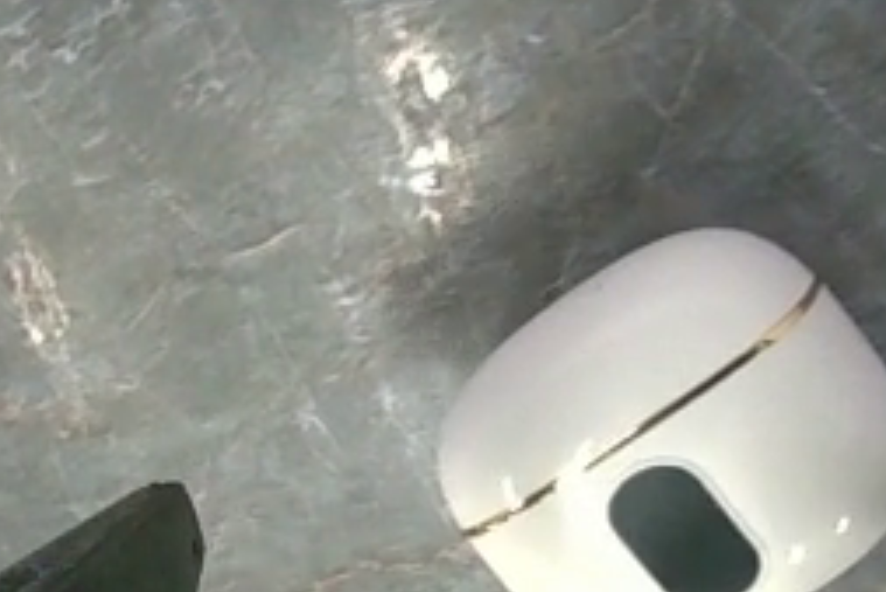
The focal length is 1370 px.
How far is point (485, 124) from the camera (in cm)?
16.9
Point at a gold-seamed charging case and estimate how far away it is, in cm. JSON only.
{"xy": [677, 443], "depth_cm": 15.1}
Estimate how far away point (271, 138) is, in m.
0.176
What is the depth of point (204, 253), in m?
0.184
